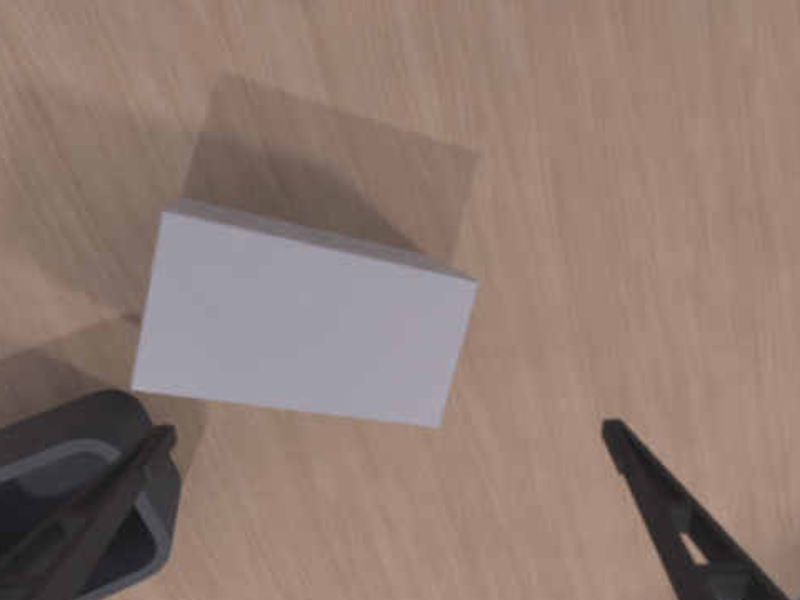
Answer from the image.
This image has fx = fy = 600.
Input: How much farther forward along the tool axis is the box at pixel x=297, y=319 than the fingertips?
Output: 10.3 centimeters.
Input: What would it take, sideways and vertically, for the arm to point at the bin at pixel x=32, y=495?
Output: Approximately 18.7 centimeters to the left and 11.7 centimeters down.
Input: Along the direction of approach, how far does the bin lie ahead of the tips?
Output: Roughly 12.3 centimeters.
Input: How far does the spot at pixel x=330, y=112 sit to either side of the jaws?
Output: Looks like 4.0 centimeters to the left.
